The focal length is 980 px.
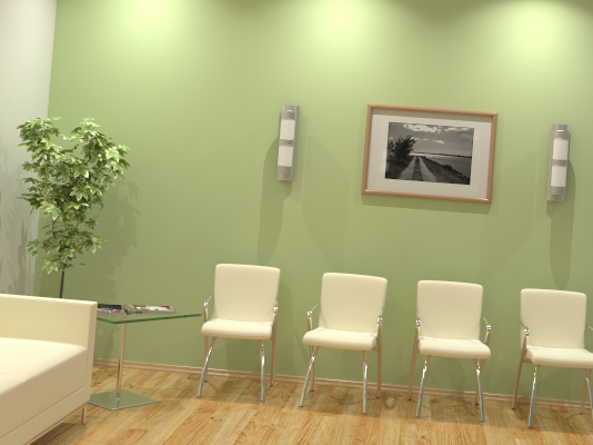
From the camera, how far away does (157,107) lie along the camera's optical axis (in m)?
7.75

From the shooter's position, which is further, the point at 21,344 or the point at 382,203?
the point at 382,203

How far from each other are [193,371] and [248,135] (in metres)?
1.87

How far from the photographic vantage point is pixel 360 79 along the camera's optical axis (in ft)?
24.7

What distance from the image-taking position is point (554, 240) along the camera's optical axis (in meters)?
7.39

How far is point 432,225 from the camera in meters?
7.51

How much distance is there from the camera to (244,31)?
300 inches

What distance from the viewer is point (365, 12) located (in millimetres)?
7493

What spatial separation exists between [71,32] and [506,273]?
388cm

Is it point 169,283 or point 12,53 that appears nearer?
point 12,53

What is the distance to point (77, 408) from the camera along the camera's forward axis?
6.07m

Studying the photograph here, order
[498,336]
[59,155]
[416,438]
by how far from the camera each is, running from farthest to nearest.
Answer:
[498,336]
[59,155]
[416,438]

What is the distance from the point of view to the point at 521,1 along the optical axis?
24.1 ft

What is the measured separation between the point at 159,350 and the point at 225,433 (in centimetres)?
177

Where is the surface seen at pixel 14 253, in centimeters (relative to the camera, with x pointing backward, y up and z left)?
(-754, -22, 209)

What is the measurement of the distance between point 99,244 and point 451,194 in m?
2.64

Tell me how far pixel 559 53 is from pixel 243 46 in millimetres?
2432

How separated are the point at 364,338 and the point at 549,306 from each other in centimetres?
145

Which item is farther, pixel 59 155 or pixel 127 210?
pixel 127 210

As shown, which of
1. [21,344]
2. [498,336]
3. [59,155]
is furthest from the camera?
[498,336]

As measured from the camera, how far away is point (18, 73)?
7252 millimetres

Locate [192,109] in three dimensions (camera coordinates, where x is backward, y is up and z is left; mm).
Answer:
(-7713, 882, 808)

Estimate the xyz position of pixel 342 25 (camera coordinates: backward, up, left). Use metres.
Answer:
(-7.52, 1.52, -0.35)
